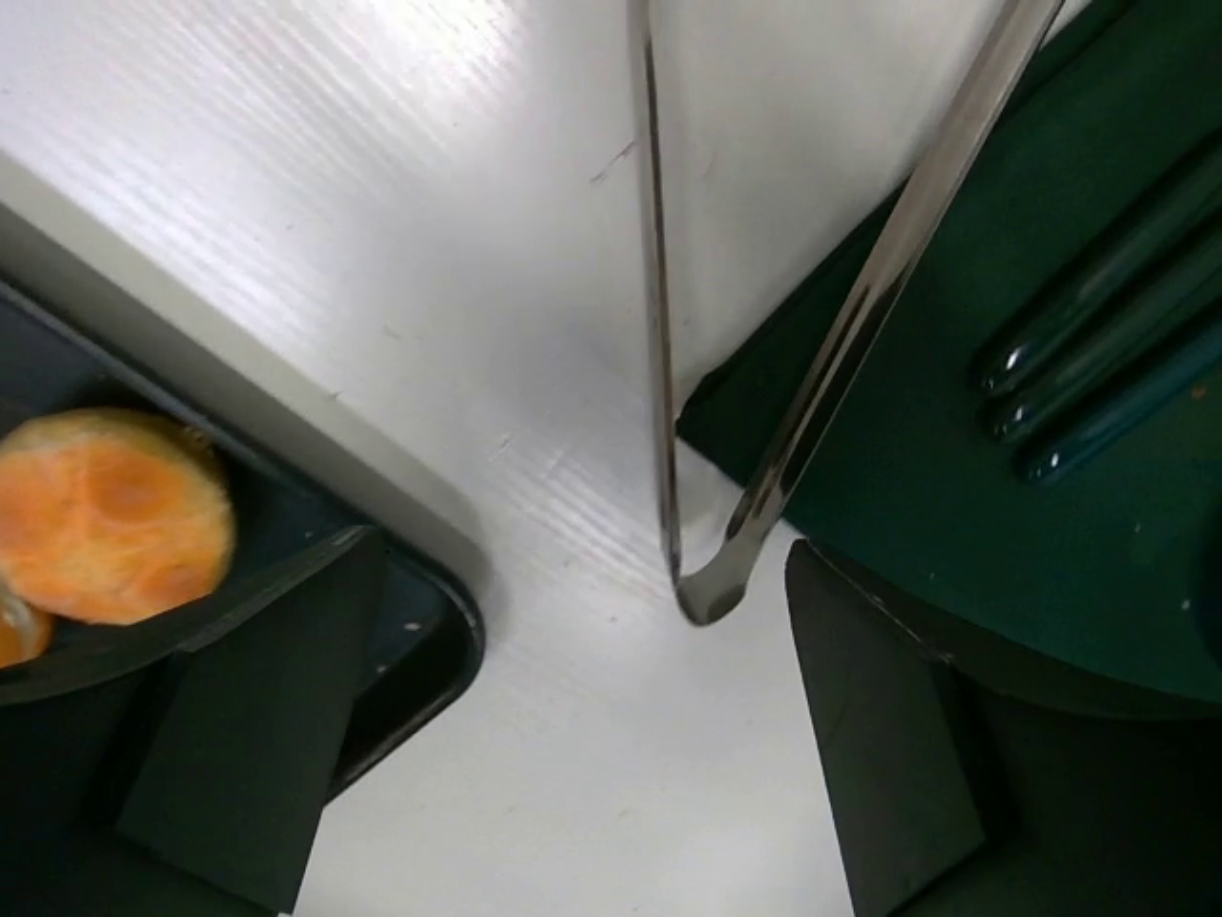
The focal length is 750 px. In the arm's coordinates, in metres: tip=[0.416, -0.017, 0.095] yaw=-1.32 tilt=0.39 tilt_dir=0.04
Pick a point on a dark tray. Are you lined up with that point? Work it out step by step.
Dark tray: pixel (426, 644)
Going straight down, the gripper lands at: (568, 392)
Offset right in the image ≈ -0.051 m
Offset up in the image ≈ -0.094 m
Image right, in the arm's axes = (cos(yaw), sin(yaw)) = (cos(-1.32), sin(-1.32)) = (0.248, -0.969)
Image up, in the arm's axes = (-sin(yaw), cos(yaw)) = (0.969, 0.248)
Move = offset right × image right + offset up × image up = -0.051 × (0.248, -0.969) + (-0.094) × (0.969, 0.248) = (-0.104, 0.026) m
New position = tip + move = (0.416, -0.017) + (-0.104, 0.026) = (0.312, 0.009) m
Length of the move = √((-0.104)² + 0.026²) = 0.107 m
Lined up (within 0.02 m)? 0.107 ≥ 0.02, so no
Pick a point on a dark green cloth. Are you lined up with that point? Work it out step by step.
Dark green cloth: pixel (1079, 568)
Going straight down, the gripper lands at: (568, 392)
Offset right in the image ≈ 0.172 m
Offset up in the image ≈ -0.064 m
Image right, in the arm's axes = (cos(yaw), sin(yaw)) = (cos(-1.32), sin(-1.32)) = (0.248, -0.969)
Image up, in the arm's axes = (-sin(yaw), cos(yaw)) = (0.969, 0.248)
Move = offset right × image right + offset up × image up = 0.172 × (0.248, -0.969) + (-0.064) × (0.969, 0.248) = (-0.019, -0.183) m
New position = tip + move = (0.416, -0.017) + (-0.019, -0.183) = (0.397, -0.200) m
Length of the move = √((-0.019)² + (-0.183)²) = 0.184 m
Lined up (within 0.02 m)? 0.184 ≥ 0.02, so no
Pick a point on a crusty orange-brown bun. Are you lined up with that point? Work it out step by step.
Crusty orange-brown bun: pixel (117, 514)
Going straight down, the gripper lands at: (568, 392)
Offset right in the image ≈ -0.118 m
Offset up in the image ≈ -0.018 m
Image right, in the arm's axes = (cos(yaw), sin(yaw)) = (cos(-1.32), sin(-1.32)) = (0.248, -0.969)
Image up, in the arm's axes = (-sin(yaw), cos(yaw)) = (0.969, 0.248)
Move = offset right × image right + offset up × image up = -0.118 × (0.248, -0.969) + (-0.018) × (0.969, 0.248) = (-0.047, 0.110) m
New position = tip + move = (0.416, -0.017) + (-0.047, 0.110) = (0.369, 0.093) m
Length of the move = √((-0.047)² + 0.110²) = 0.120 m
Lined up (within 0.02 m)? 0.120 ≥ 0.02, so no
